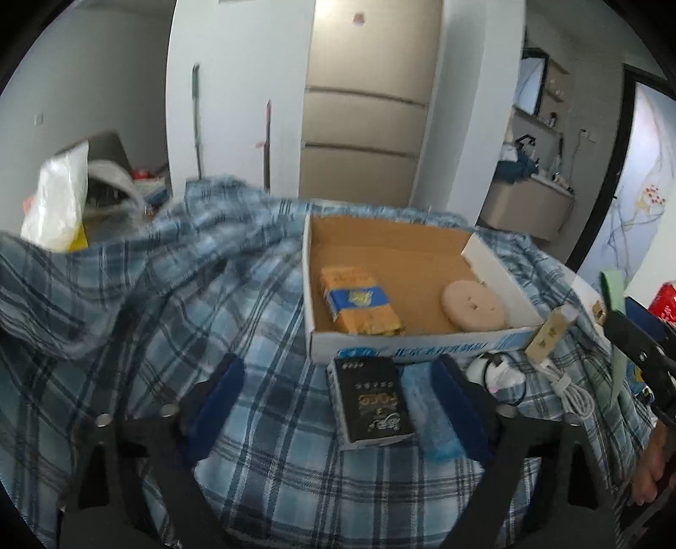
- what depth is point <301, 277> at
[A] 49.2 cm
[B] 156.4 cm
[C] 27.6 cm
[D] 87.7 cm
- C
- Find which of point <372, 446> and point <471, 343> lies farther from the camera.
[A] point <372, 446>
[B] point <471, 343>
- B
- Say the depth of point <166, 300>.
[A] 10.2 cm
[B] 20.3 cm
[C] 14.4 cm
[D] 7.2 cm
- B
- Estimate the camera's range to point <225, 126>.
[A] 456.3 cm
[B] 192.8 cm
[C] 296.6 cm
[D] 125.3 cm
- D
- Please tell me the depth of point <519, 169> as seen from the camera.
[A] 103.9 cm
[B] 152.0 cm
- A
- How far does point <138, 367> lie from the point of view of this shot?
[A] 7.3 cm
[B] 15.0 cm
[C] 31.1 cm
- B
- Q: distance between point <519, 169> and point <166, 300>?
[A] 154.7 cm
[B] 270.2 cm
- A
- Measure how far point <138, 367> and point <225, 126> are from each other.
[A] 293.3 cm
[B] 159.3 cm
- B
